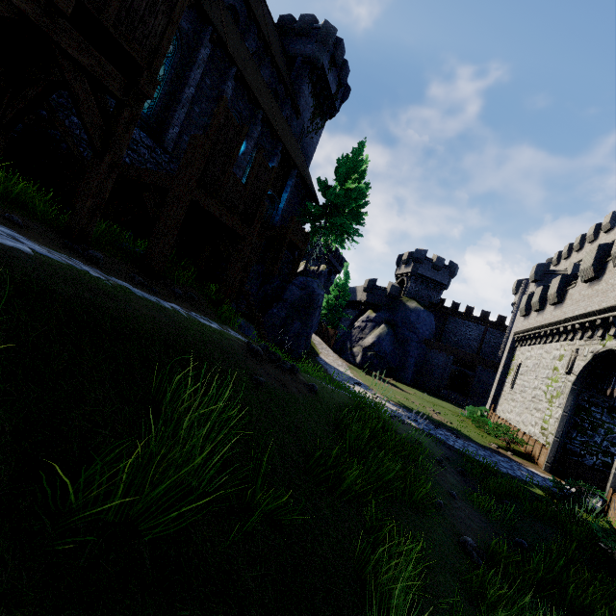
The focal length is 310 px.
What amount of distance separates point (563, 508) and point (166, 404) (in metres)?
12.7

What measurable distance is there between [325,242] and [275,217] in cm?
537

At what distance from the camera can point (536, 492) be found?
11297mm

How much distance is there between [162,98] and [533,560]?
18963 millimetres

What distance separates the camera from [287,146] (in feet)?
72.4

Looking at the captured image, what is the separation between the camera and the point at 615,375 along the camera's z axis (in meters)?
14.1

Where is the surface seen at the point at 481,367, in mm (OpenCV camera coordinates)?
(19777, 6739, 35062)

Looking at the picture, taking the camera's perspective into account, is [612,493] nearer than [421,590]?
No

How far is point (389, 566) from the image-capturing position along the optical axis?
10.2 feet

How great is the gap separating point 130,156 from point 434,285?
39235 mm

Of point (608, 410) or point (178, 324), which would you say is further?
point (608, 410)

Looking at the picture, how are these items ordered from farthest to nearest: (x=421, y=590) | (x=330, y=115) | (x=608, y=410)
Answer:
(x=330, y=115) → (x=608, y=410) → (x=421, y=590)

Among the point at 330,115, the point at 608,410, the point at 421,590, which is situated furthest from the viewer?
the point at 330,115

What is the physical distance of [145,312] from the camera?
317 centimetres

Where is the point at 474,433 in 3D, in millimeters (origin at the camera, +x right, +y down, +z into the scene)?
(10463, 7870, 19297)

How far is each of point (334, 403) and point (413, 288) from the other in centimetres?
3869

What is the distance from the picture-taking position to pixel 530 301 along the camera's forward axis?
25469 millimetres

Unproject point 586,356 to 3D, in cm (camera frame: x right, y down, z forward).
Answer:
(1426, 249, 1577)

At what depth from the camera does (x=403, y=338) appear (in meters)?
37.5

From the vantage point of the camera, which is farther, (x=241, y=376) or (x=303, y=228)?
(x=303, y=228)

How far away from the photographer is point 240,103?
17234mm

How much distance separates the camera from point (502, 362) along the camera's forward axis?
28016 millimetres

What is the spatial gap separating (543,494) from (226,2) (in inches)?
1132
